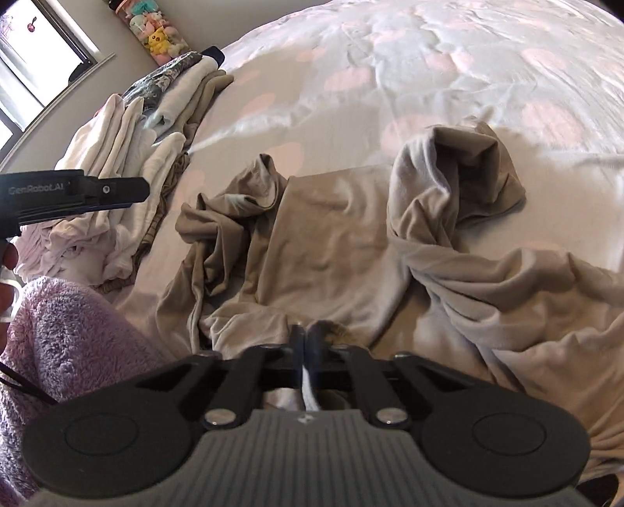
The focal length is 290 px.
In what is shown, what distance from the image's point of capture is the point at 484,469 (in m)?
0.035

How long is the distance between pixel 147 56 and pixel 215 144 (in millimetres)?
2025

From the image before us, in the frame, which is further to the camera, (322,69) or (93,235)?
(322,69)

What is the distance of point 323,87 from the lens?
362mm

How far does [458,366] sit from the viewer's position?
0.137m

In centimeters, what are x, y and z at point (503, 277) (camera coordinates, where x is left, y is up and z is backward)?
(-9.6, -0.7, -12.0)

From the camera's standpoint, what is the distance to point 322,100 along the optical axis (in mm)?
342

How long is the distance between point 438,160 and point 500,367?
0.373 ft

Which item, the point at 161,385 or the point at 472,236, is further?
the point at 472,236

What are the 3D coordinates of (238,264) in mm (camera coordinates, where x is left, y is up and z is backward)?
(56, -1, -235)

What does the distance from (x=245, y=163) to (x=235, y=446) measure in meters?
0.332

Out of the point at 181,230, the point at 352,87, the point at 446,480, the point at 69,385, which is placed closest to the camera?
the point at 446,480

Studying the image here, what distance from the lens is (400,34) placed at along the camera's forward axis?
38.3 cm

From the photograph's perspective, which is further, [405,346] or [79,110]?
[79,110]

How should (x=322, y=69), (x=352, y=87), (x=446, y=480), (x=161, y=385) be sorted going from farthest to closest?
(x=322, y=69), (x=352, y=87), (x=161, y=385), (x=446, y=480)

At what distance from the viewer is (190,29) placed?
1489mm

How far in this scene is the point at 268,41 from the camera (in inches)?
26.31

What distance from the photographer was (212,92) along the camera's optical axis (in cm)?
51.2

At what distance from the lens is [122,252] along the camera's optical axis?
0.986 ft

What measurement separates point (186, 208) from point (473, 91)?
32.6cm

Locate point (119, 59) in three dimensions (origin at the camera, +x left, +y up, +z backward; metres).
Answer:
(1.283, 1.393, -1.309)

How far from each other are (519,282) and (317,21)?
0.872 m

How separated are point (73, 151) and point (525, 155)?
54.7 centimetres
